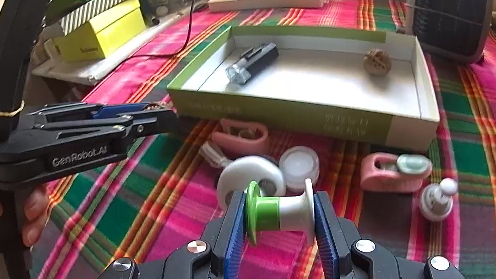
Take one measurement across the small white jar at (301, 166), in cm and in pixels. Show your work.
Actual span ~ 2.7 cm
Endpoints: (282, 174), (319, 160)
Apparent span = sqrt((319 - 282)**2 + (174 - 160)**2) = 40 px
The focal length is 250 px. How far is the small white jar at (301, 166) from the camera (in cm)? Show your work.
Depth = focal length * actual span / apparent span = 250 * 2.7 / 40 = 16.9 cm
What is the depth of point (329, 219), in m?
0.09
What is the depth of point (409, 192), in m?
0.16
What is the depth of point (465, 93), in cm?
22.6
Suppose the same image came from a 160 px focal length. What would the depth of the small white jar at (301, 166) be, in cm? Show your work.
Depth = focal length * actual span / apparent span = 160 * 2.7 / 40 = 10.8 cm
